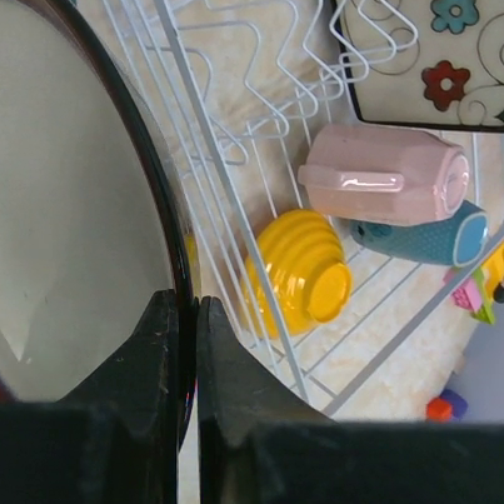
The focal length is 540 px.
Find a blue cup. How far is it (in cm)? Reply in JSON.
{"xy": [445, 241], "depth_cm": 46.2}
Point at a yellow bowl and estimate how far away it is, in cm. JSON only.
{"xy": [309, 275], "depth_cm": 45.1}
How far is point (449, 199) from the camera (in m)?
0.423
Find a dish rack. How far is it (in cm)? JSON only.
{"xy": [216, 10], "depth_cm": 41.5}
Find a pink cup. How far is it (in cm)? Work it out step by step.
Location: (379, 175)
Edge pixels: (305, 164), (466, 185)
Size in pixels = sqrt((466 - 305)**2 + (185 - 164)**2) = 162 px
Physical size ~ 12.9 cm
Depth = focal length * physical size / size in pixels = 540 * 12.9 / 162 = 43.0 cm
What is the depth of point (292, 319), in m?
0.465
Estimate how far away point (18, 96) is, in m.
0.177
